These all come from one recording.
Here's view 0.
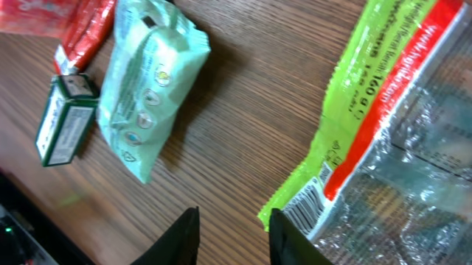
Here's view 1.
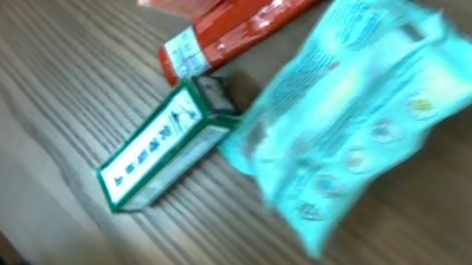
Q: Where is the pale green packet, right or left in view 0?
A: left
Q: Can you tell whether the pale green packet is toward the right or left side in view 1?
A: right
